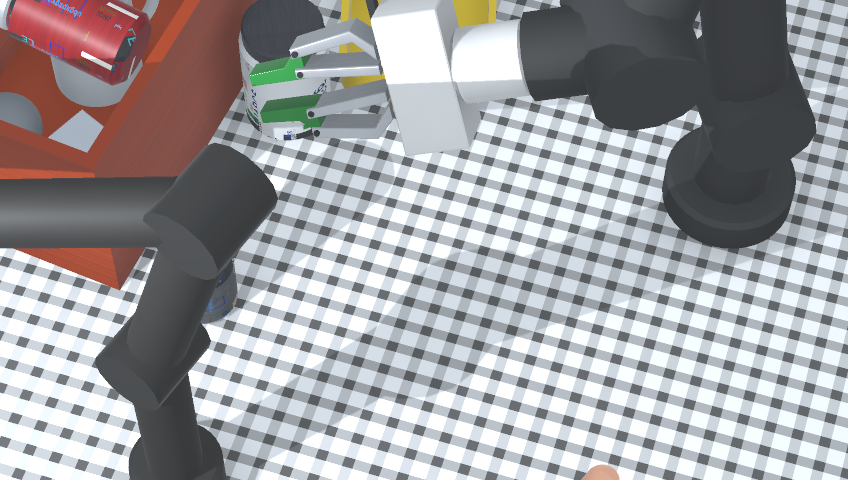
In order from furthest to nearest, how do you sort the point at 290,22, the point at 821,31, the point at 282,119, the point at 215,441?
the point at 821,31 → the point at 290,22 → the point at 215,441 → the point at 282,119

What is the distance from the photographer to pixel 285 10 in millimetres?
1703

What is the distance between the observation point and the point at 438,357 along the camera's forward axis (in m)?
1.666

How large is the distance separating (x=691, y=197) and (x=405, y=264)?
233 mm

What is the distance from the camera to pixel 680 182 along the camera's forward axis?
171.3 cm

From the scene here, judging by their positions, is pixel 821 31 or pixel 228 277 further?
pixel 821 31

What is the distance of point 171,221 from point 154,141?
468 millimetres

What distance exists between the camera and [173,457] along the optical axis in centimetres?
153.1

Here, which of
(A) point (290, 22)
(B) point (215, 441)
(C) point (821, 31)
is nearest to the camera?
(B) point (215, 441)

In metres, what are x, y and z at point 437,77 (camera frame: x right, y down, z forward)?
(0.009, -0.108, 1.436)

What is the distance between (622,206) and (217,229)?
2.006 feet

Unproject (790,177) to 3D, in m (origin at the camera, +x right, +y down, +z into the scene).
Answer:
(0.292, -0.050, 1.716)

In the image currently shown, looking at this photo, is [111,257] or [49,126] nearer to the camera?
[111,257]

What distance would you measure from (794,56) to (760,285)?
0.761 feet

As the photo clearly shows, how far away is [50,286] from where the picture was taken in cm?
169.9

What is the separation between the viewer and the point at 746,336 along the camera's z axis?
167.8 cm

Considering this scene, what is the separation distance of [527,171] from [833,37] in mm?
299

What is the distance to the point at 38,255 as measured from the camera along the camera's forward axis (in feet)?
5.604

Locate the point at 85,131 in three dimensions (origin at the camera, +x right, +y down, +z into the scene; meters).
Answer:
(-0.271, -0.087, 1.723)

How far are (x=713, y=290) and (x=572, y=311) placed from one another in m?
0.114

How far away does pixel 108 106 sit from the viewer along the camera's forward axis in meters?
1.789

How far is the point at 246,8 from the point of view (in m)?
1.743
